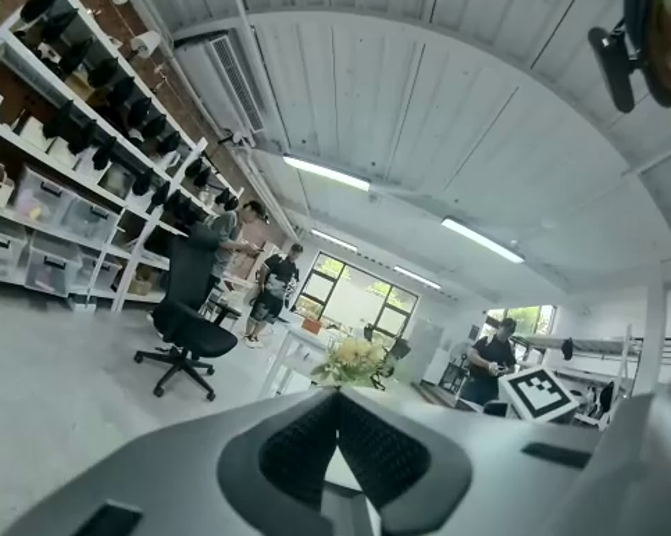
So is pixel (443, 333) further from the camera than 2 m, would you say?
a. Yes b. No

a

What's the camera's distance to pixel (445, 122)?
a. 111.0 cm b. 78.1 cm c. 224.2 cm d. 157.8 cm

d

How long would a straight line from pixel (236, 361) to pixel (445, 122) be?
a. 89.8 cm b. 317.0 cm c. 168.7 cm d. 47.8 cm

b

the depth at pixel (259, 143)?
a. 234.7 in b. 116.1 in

b

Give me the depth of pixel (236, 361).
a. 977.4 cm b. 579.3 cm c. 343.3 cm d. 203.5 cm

d

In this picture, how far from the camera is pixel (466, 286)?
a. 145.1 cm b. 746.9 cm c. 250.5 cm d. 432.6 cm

d

